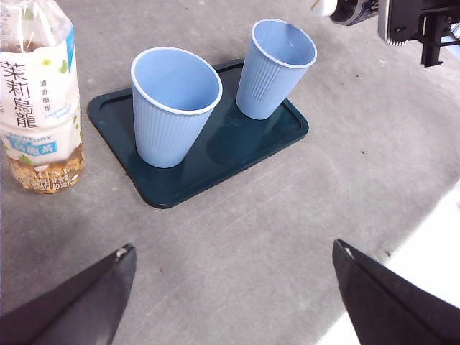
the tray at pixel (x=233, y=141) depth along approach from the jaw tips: 31.0 cm.
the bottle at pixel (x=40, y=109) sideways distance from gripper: Left 13.6 cm.
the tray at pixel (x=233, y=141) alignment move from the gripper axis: Left 0.3 cm / down 4.1 cm.
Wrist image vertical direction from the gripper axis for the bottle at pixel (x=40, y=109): Up.
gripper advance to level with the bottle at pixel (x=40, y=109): 12.4 cm.
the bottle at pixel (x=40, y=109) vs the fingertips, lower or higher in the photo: Higher.
